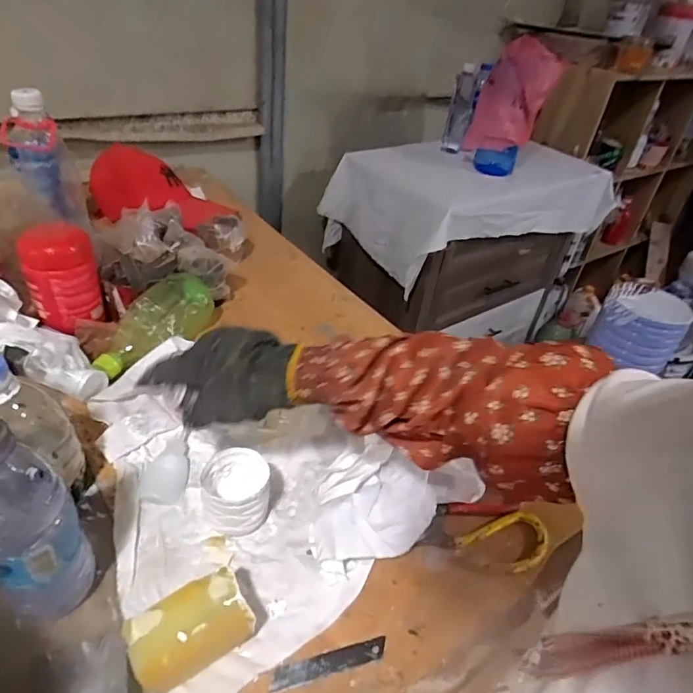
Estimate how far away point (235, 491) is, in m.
0.460
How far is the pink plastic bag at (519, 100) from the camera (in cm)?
117.6
